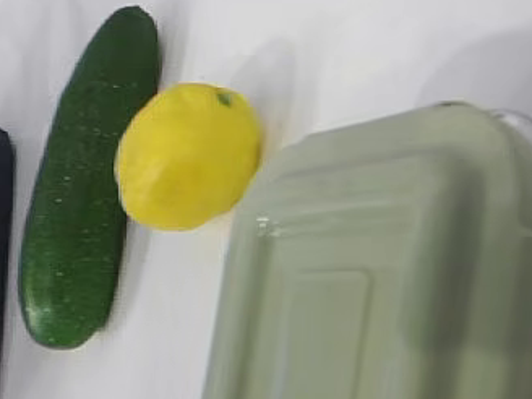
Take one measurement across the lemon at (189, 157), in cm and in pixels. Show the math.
Real size: about 5.5 cm
Opposite edges: (189, 83), (189, 229)
Apparent size = 229 - 83 = 146 px
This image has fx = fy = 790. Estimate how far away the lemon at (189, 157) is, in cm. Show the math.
Depth = focal length * real size / apparent size = 790 * 5.5 / 146 = 29.8 cm
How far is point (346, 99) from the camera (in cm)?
28.2
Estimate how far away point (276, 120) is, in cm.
31.2
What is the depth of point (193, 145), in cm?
28.8
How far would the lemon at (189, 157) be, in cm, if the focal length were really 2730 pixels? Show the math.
Depth = focal length * real size / apparent size = 2730 * 5.5 / 146 = 102.8 cm
